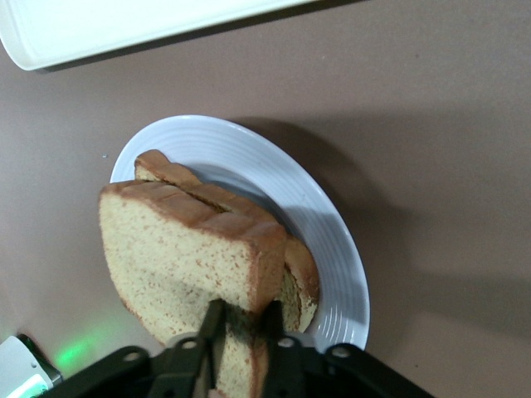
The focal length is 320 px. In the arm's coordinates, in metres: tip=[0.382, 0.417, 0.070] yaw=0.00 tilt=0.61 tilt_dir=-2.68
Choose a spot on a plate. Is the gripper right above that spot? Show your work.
Plate: pixel (227, 155)
Spot straight below the gripper: (246, 317)
Gap right in the image ≈ -0.038 m
Gap up in the image ≈ 0.072 m
Image right, in the arm's axes = (cos(yaw), sin(yaw)) = (cos(0.00), sin(0.00)) = (1.000, 0.000)
Image up, in the arm's axes = (-sin(yaw), cos(yaw)) = (0.000, 1.000)
Move = gap right * image right + gap up * image up = -0.038 * (1.000, 0.000) + 0.072 * (0.000, 1.000) = (-0.038, 0.072) m
Target = tip + move = (0.382, 0.417) + (-0.038, 0.072) = (0.344, 0.489) m
Length of the move = sqrt((-0.038)^2 + 0.072^2) = 0.081 m
Lined up (within 0.02 m)? 0.081 >= 0.02, so no
